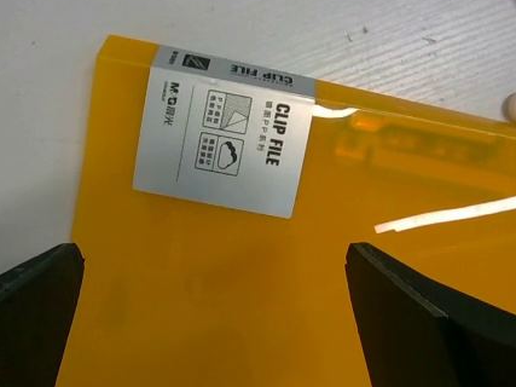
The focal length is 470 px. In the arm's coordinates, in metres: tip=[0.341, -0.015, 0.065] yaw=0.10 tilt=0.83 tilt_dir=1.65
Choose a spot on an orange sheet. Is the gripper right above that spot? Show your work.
Orange sheet: at (324, 305)
Going straight down, the gripper lands at: (216, 228)
Gap right in the picture ≈ 0.050 m
Gap up in the picture ≈ -0.037 m
Picture right, in the arm's axes = (cos(yaw), sin(yaw)) = (cos(0.10), sin(0.10)) = (0.995, 0.100)
Picture up, in the arm's axes = (-sin(yaw), cos(yaw)) = (-0.100, 0.995)
Move = gap right × picture right + gap up × picture up = 0.050 × (0.995, 0.100) + (-0.037) × (-0.100, 0.995) = (0.053, -0.032) m
Target = tip + move = (0.341, -0.015) + (0.053, -0.032) = (0.394, -0.047) m
Length of the move = √(0.053² + (-0.032)²) = 0.062 m
Lined up (within 0.02 m)? 0.062 ≥ 0.02, so no
